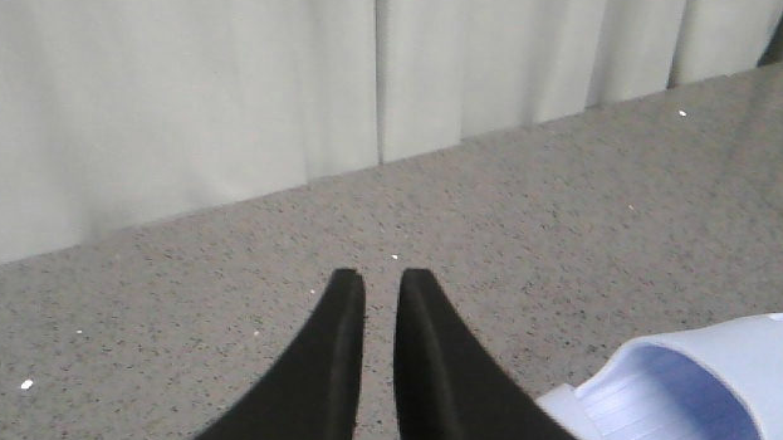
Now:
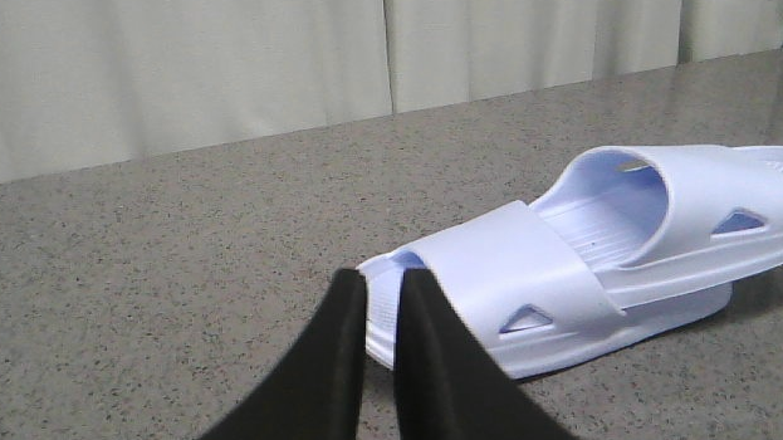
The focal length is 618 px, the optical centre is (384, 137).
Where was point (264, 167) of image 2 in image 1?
[240, 257]
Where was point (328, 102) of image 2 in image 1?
[307, 154]
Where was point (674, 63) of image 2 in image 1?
[664, 88]
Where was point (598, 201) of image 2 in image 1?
[649, 373]
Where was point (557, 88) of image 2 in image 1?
[550, 122]
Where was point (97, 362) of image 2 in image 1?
out of view
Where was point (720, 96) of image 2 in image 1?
[718, 140]
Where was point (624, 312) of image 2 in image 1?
out of view
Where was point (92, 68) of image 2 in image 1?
[20, 145]
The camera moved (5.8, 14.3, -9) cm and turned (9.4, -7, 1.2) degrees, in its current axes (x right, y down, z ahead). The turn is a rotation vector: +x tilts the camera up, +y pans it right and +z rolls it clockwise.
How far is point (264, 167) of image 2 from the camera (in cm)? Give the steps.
Same point in image 1: (240, 257)
Lens distortion: small
Without the rotation = (240, 257) rotated by (-9.4, 7, -1.2) degrees = (317, 365)
Parallax in y = 365 − 167 = 198 px
Pixels from centre = 365 − 137 = 228 px
Depth = (focal length × move down − pixels from centre × move ahead) ÷ parallax = (618 × 14.3 − 228 × (-9)) ÷ 198 = (8837.4 − (-2052)) ÷ 198 = 10889.4 ÷ 198 = 55.0 cm
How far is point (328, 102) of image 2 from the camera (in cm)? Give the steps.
Same point in image 1: (307, 154)
Lens distortion: small
Without the rotation = (307, 154) rotated by (-9.4, 7, -1.2) degrees = (384, 257)
Parallax in y = 257 − 102 = 155 px
Pixels from centre = 257 − 137 = 120 px
Depth = (focal length × move down − pixels from centre × move ahead) ÷ parallax = (618 × 14.3 − 120 × (-9)) ÷ 155 = (8837.4 − (-1080)) ÷ 155 = 9917.4 ÷ 155 = 64.0 cm
